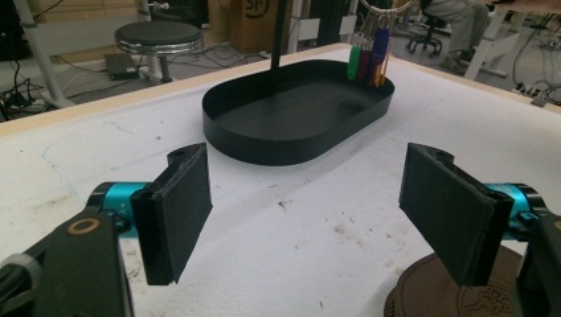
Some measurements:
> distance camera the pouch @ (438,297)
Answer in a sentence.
Along the camera's viewing axis, the pouch @ (438,297) is 15.8 cm out.
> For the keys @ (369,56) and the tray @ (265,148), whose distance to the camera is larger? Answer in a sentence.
For the keys @ (369,56) versus the tray @ (265,148), the deeper object is the keys.
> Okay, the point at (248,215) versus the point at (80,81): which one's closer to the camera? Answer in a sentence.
Of the point at (248,215) and the point at (80,81), the one in front from the camera's view is the point at (248,215).
